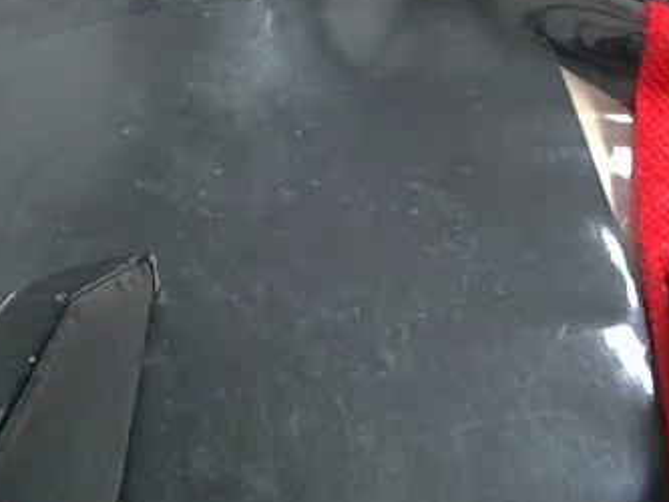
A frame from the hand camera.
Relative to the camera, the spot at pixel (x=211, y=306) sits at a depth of 11.0 cm.
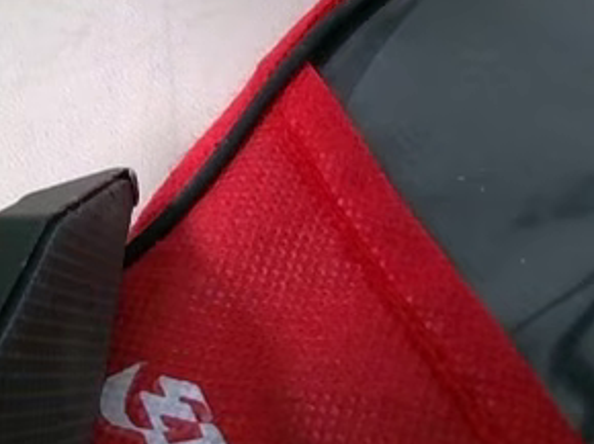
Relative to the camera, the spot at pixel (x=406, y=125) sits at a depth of 10.8 cm.
